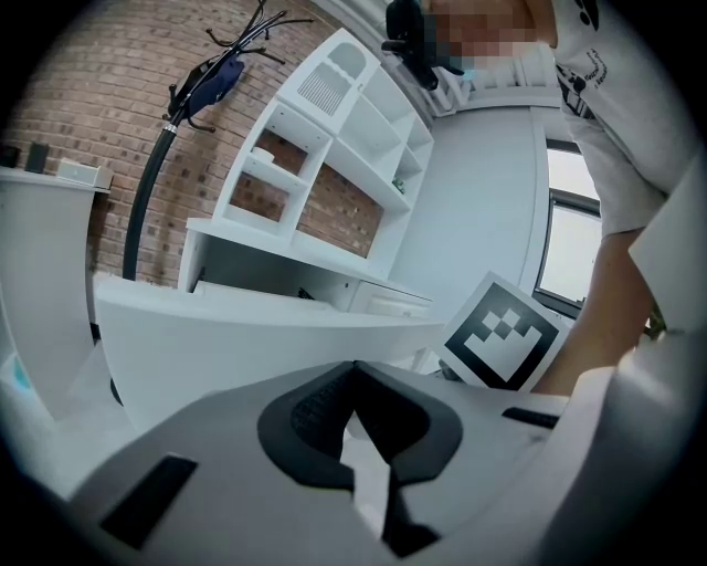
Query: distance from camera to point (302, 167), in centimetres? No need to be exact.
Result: It's 75 cm away.
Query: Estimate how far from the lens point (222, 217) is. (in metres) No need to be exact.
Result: About 0.46 m from the camera.
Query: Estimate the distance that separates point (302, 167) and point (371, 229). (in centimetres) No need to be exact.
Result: 73 cm or so.
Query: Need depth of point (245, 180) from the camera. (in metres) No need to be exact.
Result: Roughly 0.68 m from the viewpoint.
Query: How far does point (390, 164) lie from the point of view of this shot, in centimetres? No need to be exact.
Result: Roughly 89 cm.
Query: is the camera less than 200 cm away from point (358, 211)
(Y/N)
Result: Y
